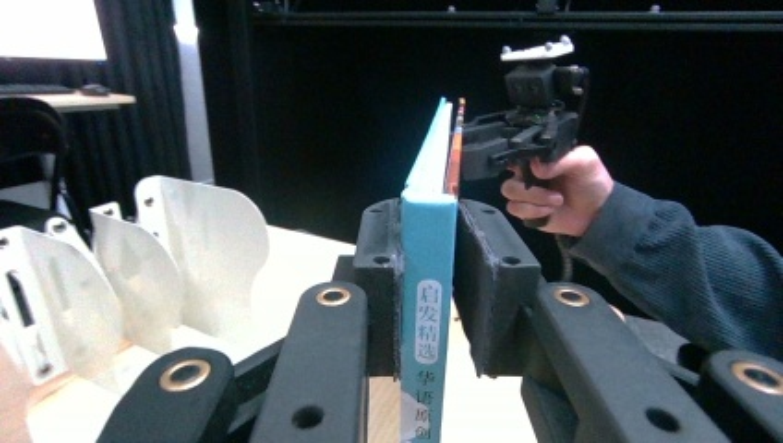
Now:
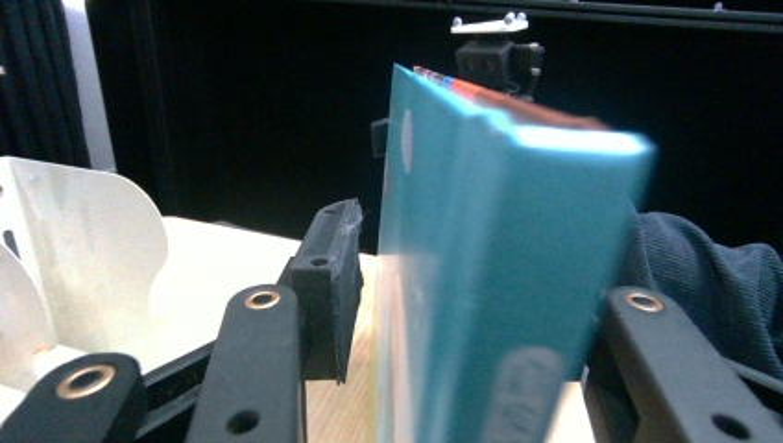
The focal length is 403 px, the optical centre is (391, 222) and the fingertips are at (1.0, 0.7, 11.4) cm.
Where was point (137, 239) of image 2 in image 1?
[243, 241]
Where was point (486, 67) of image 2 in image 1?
[531, 89]
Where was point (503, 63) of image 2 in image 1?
[545, 85]
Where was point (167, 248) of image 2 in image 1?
[268, 250]
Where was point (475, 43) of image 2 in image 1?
[523, 67]
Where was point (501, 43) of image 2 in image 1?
[544, 67]
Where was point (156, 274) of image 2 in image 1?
[257, 270]
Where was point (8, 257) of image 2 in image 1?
[157, 252]
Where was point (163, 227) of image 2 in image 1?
[266, 234]
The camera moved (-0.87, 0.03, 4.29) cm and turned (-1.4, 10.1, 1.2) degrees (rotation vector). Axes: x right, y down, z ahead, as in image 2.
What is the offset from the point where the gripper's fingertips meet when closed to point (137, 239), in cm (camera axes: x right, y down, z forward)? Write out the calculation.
In image 1: (243, 241)
Lens distortion: small, but the shift is too small to rely on once the turn is undone
Depth ≈ 28.4 cm
Right of the camera ≈ -18.1 cm
Down from the camera ≈ 1.2 cm
Offset = (right, down, depth) − fingertips = (-18.1, 1.2, 28.4) − (1.0, 0.7, 11.4) = (-19.1, 0.5, 17.0) cm
Between the fingers? no
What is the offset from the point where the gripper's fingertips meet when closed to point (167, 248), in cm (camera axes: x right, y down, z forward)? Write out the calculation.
In image 1: (268, 250)
Lens distortion: small, but the shift is too small to rely on once the turn is undone
Depth ≈ 28.0 cm
Right of the camera ≈ -15.8 cm
Down from the camera ≈ 1.8 cm
Offset = (right, down, depth) − fingertips = (-15.8, 1.8, 28.0) − (1.0, 0.7, 11.4) = (-16.8, 1.1, 16.6) cm
Between the fingers? no
